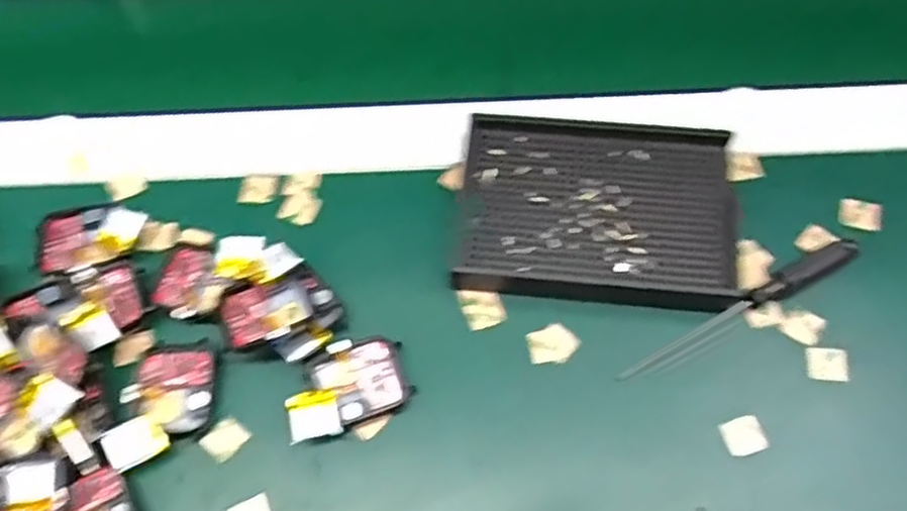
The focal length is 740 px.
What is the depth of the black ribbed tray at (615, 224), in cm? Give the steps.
Endpoints: (462, 202), (737, 223)
Physical size ~ 13.9 cm
Apparent size = sqrt((737 - 462)**2 + (223 - 202)**2) = 276 px
Depth = focal length * physical size / apparent size = 740 * 13.9 / 276 = 37.3 cm
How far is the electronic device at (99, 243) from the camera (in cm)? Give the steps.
Endpoints: (37, 240), (148, 219)
Physical size ~ 5.8 cm
Apparent size = sqrt((148 - 37)**2 + (240 - 219)**2) = 113 px
Depth = focal length * physical size / apparent size = 740 * 5.8 / 113 = 38.0 cm
